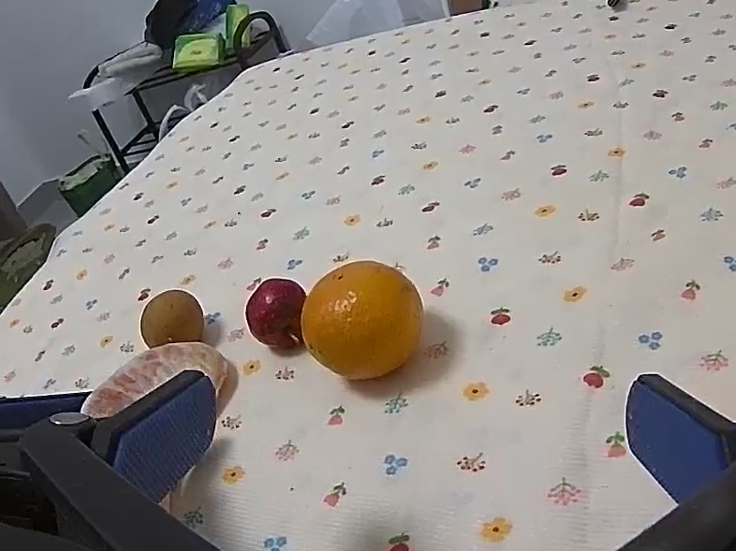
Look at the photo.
Looking at the picture, what's the actual width of the orange at column 360, row 318 in millimetres? No need to be exact. Digits only.
=> 38
